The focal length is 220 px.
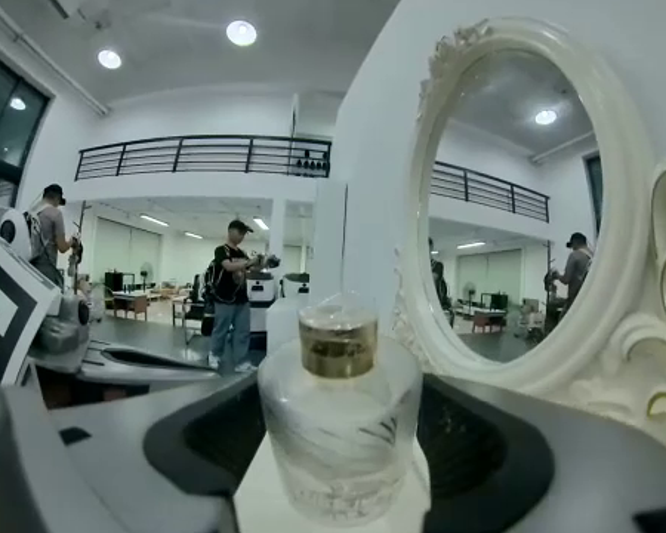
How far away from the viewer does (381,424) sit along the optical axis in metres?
0.075

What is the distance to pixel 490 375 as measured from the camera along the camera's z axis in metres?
0.260

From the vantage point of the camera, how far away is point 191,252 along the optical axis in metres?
5.416

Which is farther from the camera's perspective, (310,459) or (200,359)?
(200,359)

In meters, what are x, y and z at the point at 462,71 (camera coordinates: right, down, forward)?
(0.269, -0.409, 0.335)

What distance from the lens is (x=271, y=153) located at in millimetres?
3760

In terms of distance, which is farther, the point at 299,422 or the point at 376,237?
the point at 376,237

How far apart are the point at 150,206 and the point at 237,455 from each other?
5.705 m

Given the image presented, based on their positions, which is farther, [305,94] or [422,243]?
[305,94]

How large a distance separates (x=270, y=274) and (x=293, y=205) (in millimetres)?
1439

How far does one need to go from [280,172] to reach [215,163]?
125.0 centimetres

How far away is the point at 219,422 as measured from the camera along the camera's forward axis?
0.069m

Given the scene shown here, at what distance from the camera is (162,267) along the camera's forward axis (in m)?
5.337

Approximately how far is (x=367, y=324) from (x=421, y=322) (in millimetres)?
444

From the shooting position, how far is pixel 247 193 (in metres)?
3.616

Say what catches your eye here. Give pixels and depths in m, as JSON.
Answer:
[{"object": "container", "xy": [339, 427], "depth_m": 0.073}]

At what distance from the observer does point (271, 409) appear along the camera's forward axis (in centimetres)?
8.4

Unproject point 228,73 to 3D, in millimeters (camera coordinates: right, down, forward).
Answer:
(-2168, -3937, 3479)
